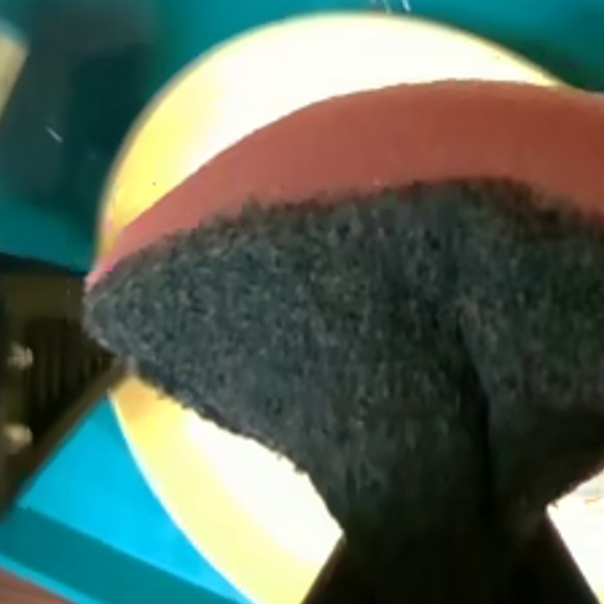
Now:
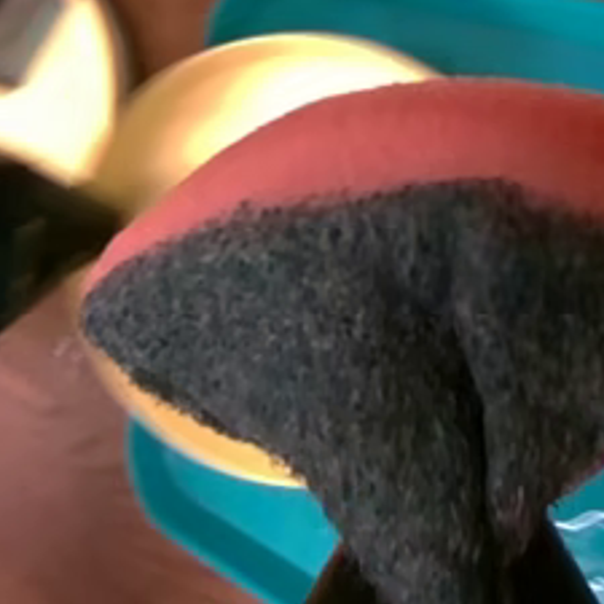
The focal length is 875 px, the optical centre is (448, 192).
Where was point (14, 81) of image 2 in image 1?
moved
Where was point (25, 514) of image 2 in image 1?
out of view
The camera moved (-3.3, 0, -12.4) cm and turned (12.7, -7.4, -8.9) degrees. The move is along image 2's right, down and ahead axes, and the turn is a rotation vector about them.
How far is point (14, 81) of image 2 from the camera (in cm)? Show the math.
Match in image 1: it moved, so can't triangulate
Estimated depth ≈ 28.8 cm
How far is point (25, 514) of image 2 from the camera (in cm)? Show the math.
Match in image 1: out of view, so can't triangulate
Estimated depth ≈ 53.1 cm
